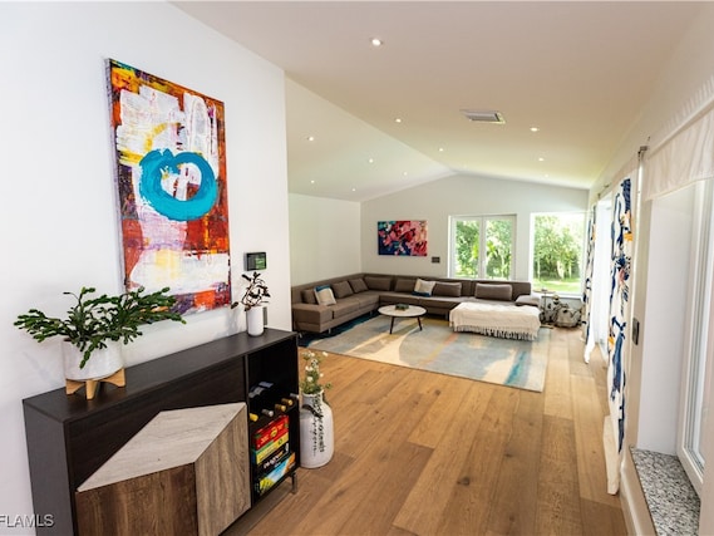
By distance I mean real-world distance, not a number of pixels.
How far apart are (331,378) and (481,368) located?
1775 millimetres

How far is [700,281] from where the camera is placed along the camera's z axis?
1.58 meters

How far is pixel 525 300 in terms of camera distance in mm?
6154

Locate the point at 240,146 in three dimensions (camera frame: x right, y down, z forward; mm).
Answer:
(-702, -736, 2182)

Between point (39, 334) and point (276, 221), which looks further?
point (276, 221)

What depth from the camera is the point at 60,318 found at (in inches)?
55.7

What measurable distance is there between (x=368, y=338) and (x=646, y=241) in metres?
4.09

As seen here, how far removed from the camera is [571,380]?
12.5 ft

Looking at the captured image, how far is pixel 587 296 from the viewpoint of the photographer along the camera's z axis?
480 cm

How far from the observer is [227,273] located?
81.7 inches

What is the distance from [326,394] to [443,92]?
286cm

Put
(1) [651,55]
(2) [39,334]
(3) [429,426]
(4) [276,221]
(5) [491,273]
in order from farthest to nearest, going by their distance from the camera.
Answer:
(5) [491,273], (3) [429,426], (4) [276,221], (1) [651,55], (2) [39,334]

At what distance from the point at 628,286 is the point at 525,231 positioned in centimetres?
478

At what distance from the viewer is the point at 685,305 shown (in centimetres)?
168

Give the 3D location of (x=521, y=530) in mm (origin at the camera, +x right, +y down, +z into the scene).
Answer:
(894, 1422, 1903)

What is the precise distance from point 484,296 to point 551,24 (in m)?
5.76

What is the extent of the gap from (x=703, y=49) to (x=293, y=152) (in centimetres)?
381

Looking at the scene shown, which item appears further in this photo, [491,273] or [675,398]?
[491,273]

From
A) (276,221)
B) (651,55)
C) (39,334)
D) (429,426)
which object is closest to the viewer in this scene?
(39,334)

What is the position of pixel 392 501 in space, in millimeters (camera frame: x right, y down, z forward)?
(214, 1400, 2133)

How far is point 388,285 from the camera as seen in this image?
26.0ft

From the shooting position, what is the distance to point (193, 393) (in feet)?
5.43
